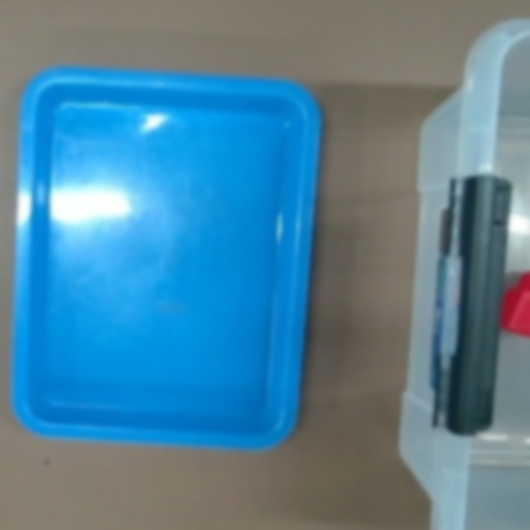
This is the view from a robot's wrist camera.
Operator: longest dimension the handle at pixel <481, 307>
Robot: around 0.177 m
